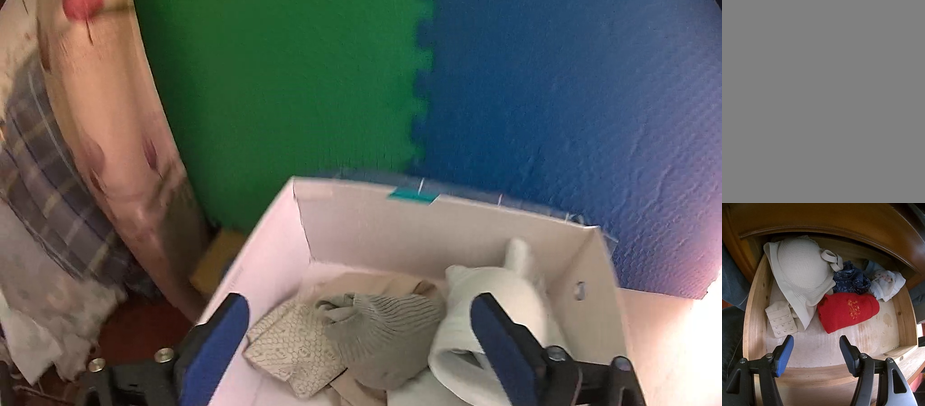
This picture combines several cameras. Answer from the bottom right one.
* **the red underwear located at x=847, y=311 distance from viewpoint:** 147 mm.
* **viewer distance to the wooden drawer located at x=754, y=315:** 105 mm.
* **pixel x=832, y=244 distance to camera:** 199 mm.
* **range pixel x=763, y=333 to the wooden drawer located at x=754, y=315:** 42 mm.
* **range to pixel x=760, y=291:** 125 mm.
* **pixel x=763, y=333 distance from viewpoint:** 131 mm.
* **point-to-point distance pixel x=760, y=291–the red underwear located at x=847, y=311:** 141 mm.
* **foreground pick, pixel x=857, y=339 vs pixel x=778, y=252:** Pixel x=778, y=252.
